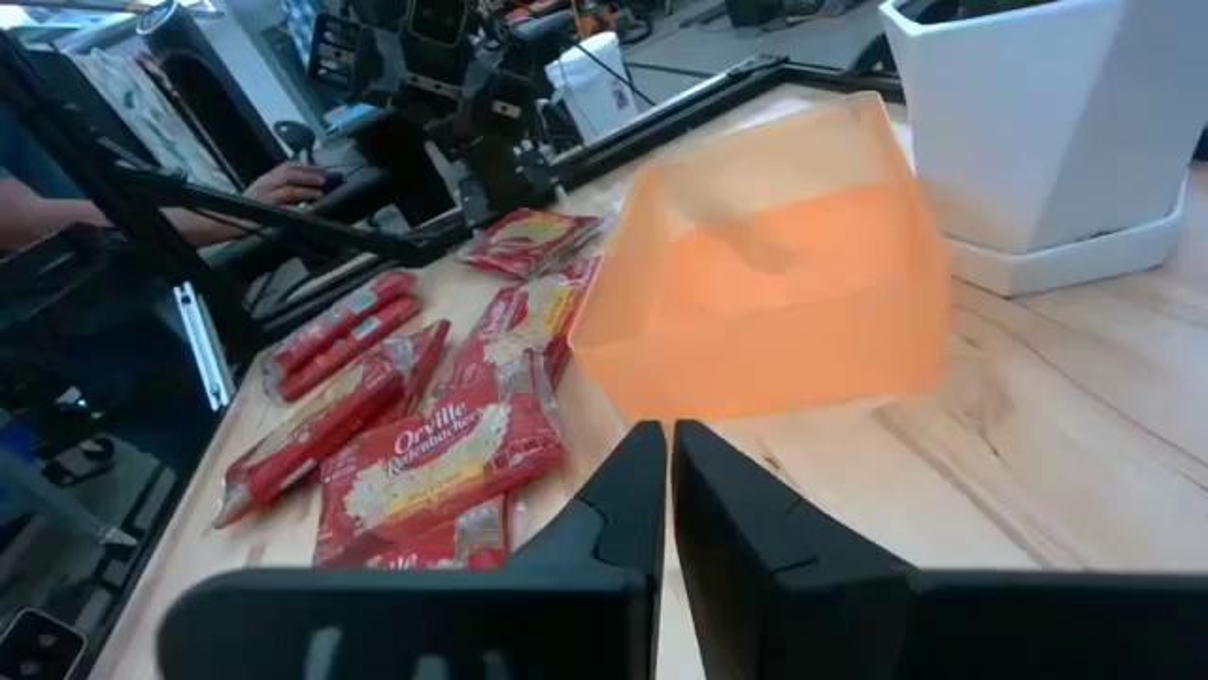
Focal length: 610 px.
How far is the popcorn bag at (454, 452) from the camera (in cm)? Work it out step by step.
Real span ≈ 16.0 cm
Edges: (319, 525), (552, 401)
Span in pixels = √((552 - 319)² + (525 - 401)²) = 264 px
Distance from the camera = focal length × real span / span in pixels = 610 × 16.0 / 264 = 37.0 cm
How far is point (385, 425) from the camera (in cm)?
46.7
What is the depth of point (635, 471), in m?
0.082
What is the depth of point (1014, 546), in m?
0.218
